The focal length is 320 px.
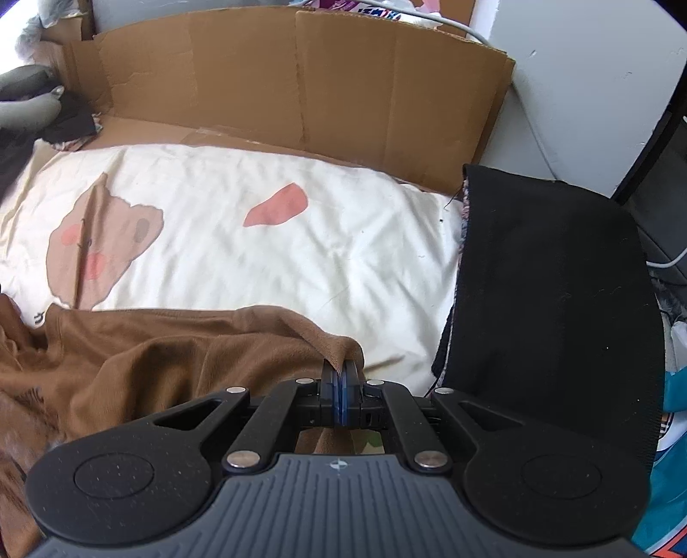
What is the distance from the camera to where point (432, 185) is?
13.14 inches

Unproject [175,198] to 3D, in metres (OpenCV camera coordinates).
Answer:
(-0.208, -0.118, 0.346)

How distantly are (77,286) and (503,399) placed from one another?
0.41m

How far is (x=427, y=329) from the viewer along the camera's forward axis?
0.25 metres

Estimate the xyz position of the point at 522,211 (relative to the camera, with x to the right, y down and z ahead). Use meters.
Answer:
(0.132, -0.059, 0.198)

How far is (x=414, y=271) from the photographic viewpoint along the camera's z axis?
27.8 cm

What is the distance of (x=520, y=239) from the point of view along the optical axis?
7.45 inches

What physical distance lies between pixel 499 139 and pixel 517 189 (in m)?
0.09

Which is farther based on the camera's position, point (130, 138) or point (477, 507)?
point (130, 138)

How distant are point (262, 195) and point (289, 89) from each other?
0.447 feet

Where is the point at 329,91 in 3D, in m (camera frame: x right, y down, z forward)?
(-0.012, -0.221, 0.296)

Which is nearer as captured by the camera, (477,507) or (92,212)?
(477,507)

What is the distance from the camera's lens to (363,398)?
9.9 centimetres

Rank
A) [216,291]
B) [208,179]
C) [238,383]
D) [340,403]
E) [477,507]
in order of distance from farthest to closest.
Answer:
1. [208,179]
2. [216,291]
3. [238,383]
4. [340,403]
5. [477,507]

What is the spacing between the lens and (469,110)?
0.24 m

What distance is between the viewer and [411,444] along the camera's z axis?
0.198ft

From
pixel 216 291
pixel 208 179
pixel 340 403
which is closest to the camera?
pixel 340 403

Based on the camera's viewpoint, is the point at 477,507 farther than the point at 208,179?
No

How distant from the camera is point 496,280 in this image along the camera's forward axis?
183 mm

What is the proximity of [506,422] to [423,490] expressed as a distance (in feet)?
0.12

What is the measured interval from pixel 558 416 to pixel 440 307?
14.0 centimetres

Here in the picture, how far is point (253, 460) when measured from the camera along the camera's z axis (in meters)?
0.05

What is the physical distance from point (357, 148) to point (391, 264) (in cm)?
16.3
